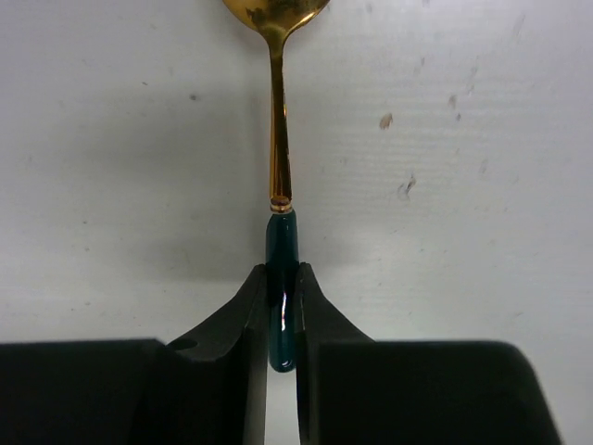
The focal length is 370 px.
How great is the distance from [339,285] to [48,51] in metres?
0.140

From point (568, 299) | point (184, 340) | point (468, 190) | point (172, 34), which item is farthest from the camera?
point (568, 299)

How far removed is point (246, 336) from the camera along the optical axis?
0.078 m

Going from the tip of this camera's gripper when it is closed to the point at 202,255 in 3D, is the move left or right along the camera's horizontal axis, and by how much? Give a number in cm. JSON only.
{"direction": "left", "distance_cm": 3.6}

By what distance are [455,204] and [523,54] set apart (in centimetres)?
5.6

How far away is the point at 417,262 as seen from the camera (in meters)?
0.156

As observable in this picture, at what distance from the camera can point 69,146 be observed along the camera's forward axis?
0.450 feet

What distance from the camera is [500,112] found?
131 millimetres

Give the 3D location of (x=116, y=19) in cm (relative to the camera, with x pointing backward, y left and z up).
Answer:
(-12.0, 6.1, 6.8)

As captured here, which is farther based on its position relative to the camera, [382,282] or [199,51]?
[382,282]

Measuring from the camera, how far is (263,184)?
143 mm

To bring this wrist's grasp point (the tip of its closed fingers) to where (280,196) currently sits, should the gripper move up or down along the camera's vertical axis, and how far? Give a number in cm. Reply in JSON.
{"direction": "up", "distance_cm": 3.0}

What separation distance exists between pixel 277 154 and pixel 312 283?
4.6 cm

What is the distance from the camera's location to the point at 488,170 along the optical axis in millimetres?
140

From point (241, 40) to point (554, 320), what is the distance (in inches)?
7.09

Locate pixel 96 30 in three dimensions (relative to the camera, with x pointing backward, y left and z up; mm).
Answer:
(-121, 68, 65)

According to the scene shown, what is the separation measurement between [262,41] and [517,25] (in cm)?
8.5

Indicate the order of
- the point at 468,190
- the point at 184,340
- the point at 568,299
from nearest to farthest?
the point at 184,340, the point at 468,190, the point at 568,299

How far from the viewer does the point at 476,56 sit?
124mm

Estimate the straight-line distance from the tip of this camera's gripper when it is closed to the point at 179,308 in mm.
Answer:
55

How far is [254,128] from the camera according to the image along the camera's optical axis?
0.440ft

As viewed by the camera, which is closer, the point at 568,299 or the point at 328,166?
the point at 328,166

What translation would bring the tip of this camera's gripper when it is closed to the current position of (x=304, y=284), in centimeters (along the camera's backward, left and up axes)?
(3.2, -0.7, 0.0)

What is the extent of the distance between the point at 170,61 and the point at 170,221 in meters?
0.060

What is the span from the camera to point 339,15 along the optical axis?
119mm

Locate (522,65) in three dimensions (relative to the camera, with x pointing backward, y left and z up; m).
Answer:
(-0.125, -0.077, 0.055)

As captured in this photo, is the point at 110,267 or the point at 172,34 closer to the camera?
the point at 172,34
